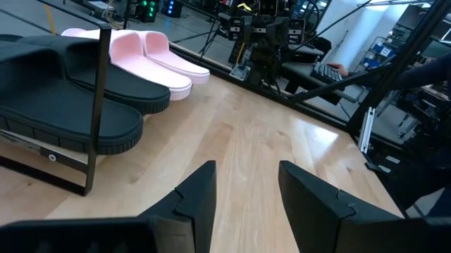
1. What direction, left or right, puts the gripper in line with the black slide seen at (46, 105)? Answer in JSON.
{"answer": "left"}
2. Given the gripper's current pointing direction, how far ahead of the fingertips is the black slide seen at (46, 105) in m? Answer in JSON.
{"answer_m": 0.132}
